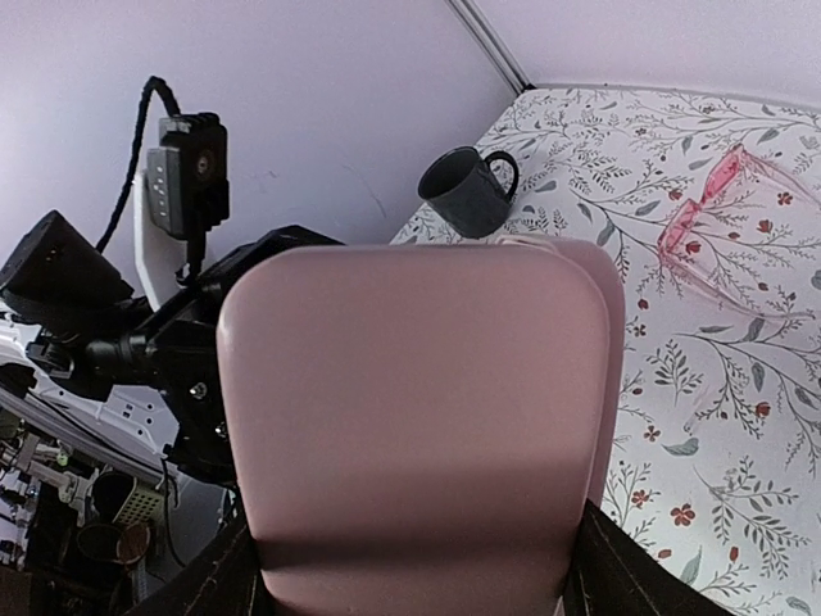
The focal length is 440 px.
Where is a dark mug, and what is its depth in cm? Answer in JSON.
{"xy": [468, 191], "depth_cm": 49.1}
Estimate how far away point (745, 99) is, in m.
0.37
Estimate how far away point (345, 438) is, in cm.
6.7
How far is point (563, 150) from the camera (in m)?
0.54
